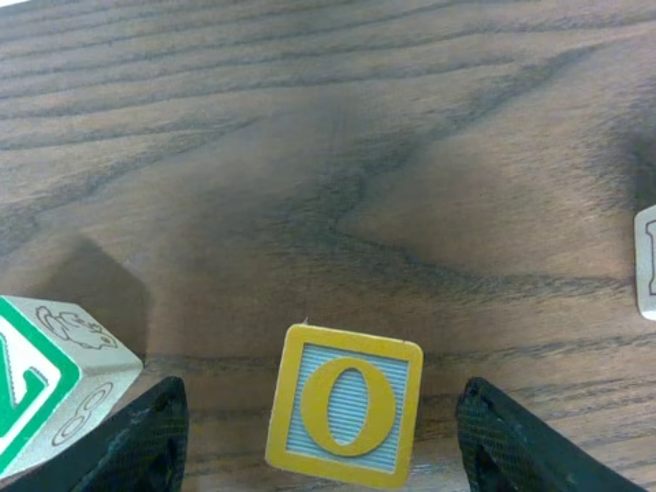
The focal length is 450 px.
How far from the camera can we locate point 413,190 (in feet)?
0.439

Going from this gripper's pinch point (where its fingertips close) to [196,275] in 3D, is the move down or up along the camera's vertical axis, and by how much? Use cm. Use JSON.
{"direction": "up", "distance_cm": 2.5}

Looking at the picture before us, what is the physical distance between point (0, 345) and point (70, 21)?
116 mm

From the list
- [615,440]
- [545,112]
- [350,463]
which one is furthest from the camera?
[545,112]

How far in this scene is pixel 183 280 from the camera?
13.1cm

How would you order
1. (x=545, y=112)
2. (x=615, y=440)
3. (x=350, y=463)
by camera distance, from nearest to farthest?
(x=350, y=463), (x=615, y=440), (x=545, y=112)

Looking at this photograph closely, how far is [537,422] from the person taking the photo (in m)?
0.073

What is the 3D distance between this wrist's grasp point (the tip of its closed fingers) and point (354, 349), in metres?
0.015

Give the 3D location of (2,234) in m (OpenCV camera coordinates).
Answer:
(-0.103, -0.004, 0.137)

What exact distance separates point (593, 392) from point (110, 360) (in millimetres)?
128

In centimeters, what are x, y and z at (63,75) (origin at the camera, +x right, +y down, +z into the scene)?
(-9.0, -5.8, 14.8)

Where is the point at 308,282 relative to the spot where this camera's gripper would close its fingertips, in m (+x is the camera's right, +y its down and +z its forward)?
(-0.003, -0.023, 0.034)

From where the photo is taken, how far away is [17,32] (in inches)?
6.03

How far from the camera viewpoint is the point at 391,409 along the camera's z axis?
0.092 meters

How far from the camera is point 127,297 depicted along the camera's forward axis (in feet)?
0.430

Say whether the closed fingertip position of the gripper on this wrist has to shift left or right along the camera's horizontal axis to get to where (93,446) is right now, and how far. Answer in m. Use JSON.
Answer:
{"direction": "left", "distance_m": 0.031}

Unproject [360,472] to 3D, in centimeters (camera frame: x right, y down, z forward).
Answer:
(0.6, 4.6, 9.0)

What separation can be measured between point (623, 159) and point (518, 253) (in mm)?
43

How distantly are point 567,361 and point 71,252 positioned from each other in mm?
148

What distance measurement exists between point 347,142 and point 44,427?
108 millimetres

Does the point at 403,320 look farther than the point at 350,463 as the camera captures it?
Yes

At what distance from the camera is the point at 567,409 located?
0.390 feet

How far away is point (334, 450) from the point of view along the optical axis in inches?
3.57

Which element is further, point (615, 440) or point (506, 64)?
point (506, 64)

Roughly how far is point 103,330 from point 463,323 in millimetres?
103

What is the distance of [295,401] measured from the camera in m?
0.094

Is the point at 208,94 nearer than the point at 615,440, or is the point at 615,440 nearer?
the point at 615,440
